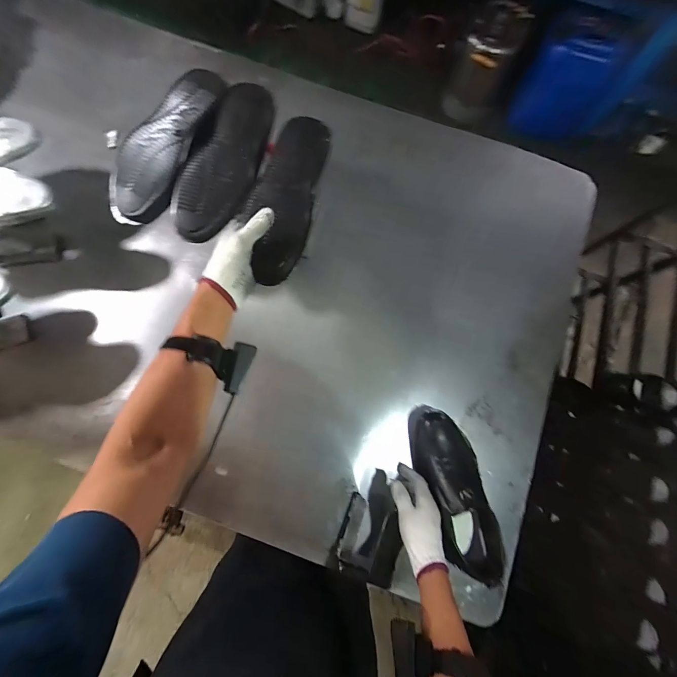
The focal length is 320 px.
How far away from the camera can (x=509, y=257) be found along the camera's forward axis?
2.439 ft

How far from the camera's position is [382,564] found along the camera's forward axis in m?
0.602

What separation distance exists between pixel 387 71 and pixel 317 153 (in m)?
1.510

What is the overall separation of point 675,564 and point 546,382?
19.35 inches

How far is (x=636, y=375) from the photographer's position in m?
0.823

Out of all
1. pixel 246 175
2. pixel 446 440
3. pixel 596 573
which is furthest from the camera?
pixel 596 573

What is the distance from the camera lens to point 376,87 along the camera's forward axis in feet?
5.336

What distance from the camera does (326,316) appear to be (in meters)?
0.711

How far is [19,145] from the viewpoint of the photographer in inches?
21.49

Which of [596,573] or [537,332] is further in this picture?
[596,573]

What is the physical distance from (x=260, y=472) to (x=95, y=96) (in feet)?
3.300

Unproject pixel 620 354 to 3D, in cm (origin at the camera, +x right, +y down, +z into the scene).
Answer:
(80.6, 4.6, 90.1)

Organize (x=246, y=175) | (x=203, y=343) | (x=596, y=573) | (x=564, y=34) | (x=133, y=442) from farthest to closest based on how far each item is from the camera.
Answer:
(x=564, y=34) > (x=596, y=573) > (x=246, y=175) > (x=203, y=343) > (x=133, y=442)

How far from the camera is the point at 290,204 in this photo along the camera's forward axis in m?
0.500

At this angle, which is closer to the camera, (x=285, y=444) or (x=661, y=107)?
(x=285, y=444)

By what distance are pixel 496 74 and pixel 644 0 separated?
0.475 m

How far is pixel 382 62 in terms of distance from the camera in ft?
5.179

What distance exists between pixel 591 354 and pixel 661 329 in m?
0.192

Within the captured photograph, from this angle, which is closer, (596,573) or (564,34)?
(596,573)

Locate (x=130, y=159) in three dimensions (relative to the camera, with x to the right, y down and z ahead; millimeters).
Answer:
(-334, -287, 506)

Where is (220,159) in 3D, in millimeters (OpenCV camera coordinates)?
(-192, -290, 513)

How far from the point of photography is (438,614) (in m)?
0.431

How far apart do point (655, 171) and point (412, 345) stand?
1.765 metres
